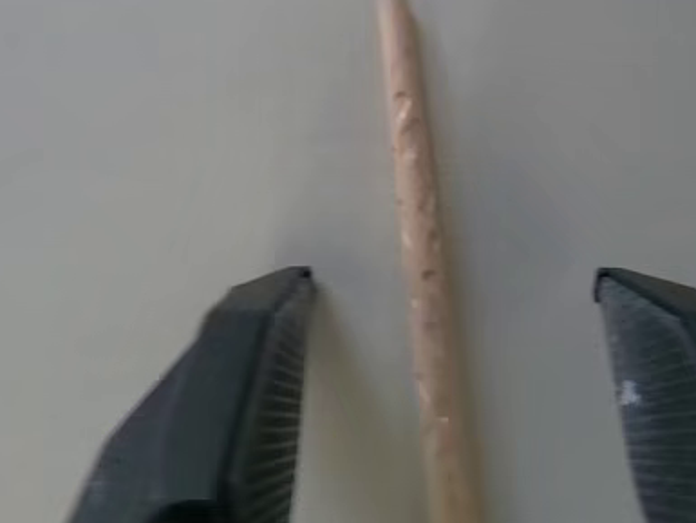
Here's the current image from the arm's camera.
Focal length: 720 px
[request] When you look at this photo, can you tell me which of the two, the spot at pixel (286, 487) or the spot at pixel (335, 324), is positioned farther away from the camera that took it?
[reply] The spot at pixel (335, 324)
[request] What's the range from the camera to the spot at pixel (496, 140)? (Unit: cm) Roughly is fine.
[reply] About 11 cm
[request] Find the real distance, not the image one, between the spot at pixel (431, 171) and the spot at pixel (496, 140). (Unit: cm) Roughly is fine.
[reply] About 1 cm
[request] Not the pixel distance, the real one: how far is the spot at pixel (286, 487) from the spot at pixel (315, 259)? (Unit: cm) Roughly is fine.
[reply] About 4 cm
